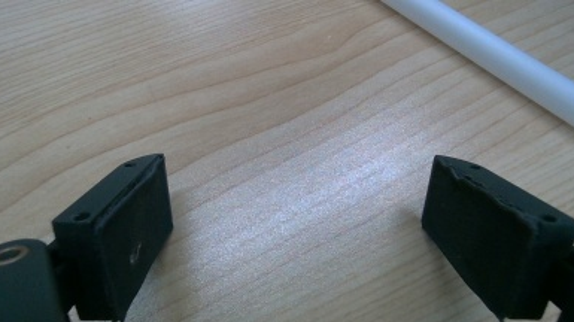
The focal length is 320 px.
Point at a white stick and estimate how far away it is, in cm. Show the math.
Position in the image: (565, 99)
Opposite edges: (487, 69), (505, 42)
Size in pixels = √((505 − 487)² + (69 − 42)²) = 32 px
Physical size ≈ 1.2 cm
Distance from the camera = focal length × physical size / size in pixels = 320 × 1.2 / 32 = 12.0 cm
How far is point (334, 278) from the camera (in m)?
0.10
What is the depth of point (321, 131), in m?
0.12
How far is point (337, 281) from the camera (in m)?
0.10
